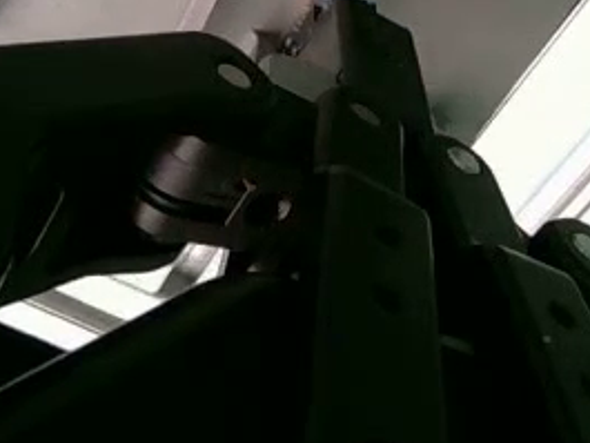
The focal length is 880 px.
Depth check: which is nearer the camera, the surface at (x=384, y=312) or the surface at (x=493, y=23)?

the surface at (x=384, y=312)

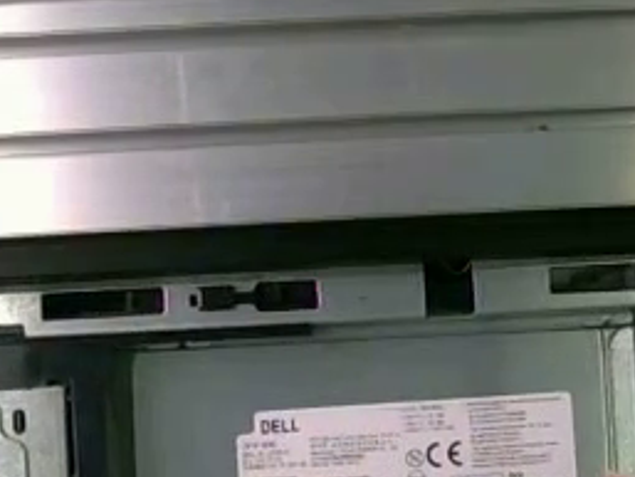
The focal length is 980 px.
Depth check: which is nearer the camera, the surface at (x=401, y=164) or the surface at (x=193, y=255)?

the surface at (x=193, y=255)

